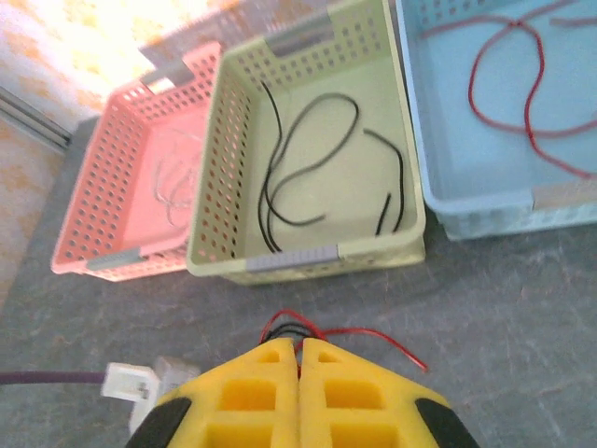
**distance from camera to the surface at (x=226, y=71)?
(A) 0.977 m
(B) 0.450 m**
(B) 0.450 m

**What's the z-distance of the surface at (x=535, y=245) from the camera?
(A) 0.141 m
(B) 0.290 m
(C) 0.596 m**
(B) 0.290 m

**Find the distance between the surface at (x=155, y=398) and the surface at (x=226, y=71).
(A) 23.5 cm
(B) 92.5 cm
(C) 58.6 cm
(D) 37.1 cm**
(D) 37.1 cm

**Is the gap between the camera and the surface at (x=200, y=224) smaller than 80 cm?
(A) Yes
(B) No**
(A) Yes

